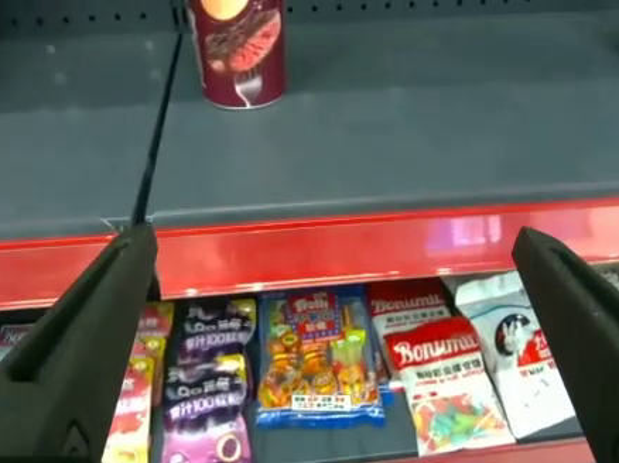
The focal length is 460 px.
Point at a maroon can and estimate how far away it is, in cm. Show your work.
Position in the image: (239, 35)
Edges: (197, 55), (283, 50)
Size in pixels = sqrt((283 - 197)^2 + (55 - 50)^2) = 86 px
Real size: about 6.1 cm
Distance = focal length * real size / size in pixels = 460 * 6.1 / 86 = 32.6 cm
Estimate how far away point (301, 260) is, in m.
0.27
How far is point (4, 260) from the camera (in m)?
0.26
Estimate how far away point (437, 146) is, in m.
0.31
